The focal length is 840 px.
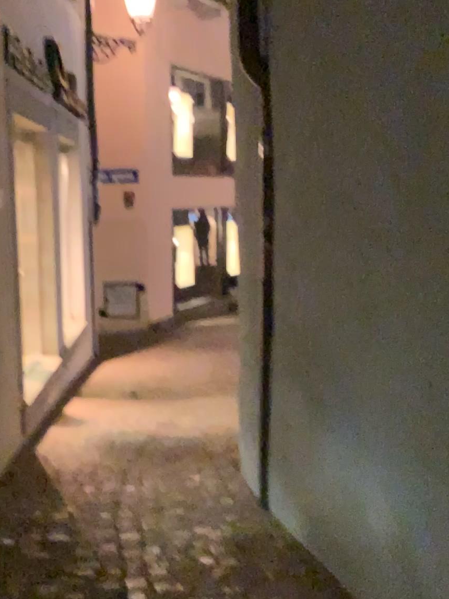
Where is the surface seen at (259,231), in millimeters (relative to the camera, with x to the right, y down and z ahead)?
(171, -340, 4194)

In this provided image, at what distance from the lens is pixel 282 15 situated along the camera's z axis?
341 centimetres

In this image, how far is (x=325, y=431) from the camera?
3.35 meters

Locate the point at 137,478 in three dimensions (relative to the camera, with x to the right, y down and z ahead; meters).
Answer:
(-0.51, 1.06, 4.91)

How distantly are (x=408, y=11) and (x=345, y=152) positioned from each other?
64 centimetres

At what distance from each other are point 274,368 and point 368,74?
1690 millimetres

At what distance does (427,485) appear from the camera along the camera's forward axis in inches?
96.3

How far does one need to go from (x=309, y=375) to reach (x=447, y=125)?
59.7 inches

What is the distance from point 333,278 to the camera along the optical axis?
320cm

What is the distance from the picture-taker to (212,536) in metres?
3.86

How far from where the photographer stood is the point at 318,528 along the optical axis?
3.46 m

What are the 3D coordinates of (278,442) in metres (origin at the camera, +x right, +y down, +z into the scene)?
(0.26, 0.69, 4.02)

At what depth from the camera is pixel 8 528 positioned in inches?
152

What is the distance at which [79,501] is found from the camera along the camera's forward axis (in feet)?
14.5

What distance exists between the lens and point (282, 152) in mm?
3635
